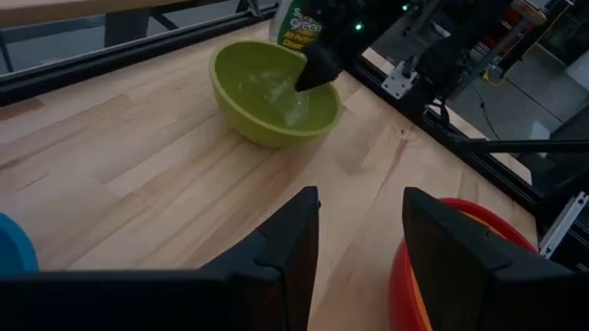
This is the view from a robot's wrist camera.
Is the green bowl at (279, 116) left or right of the gripper, and by how much?
Options: right by 0.101 metres | left by 0.101 metres
=> left by 0.101 metres
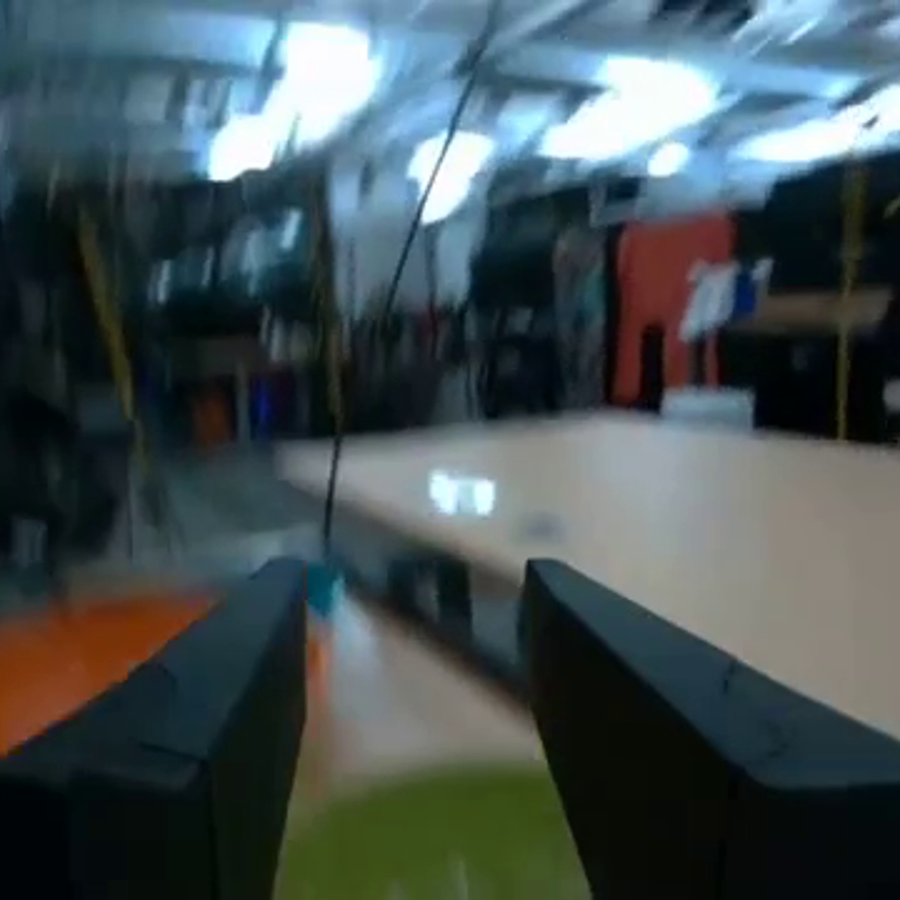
Is the green bowl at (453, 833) left or right of the gripper, and by how much?
Options: left by 0.041 metres | right by 0.041 metres
=> right by 0.041 metres
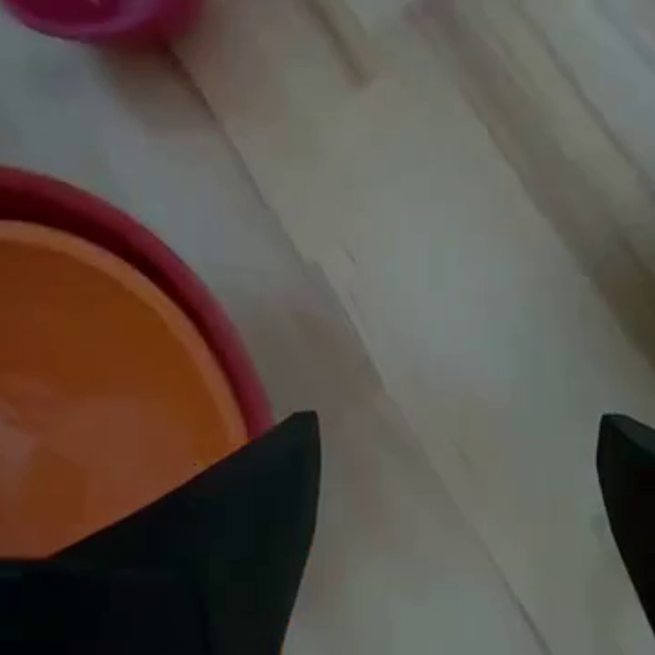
Is the orange bowl at (26, 399) left or right of the gripper, and by how much?
Options: left by 0.176 metres | right by 0.176 metres
=> left by 0.176 metres
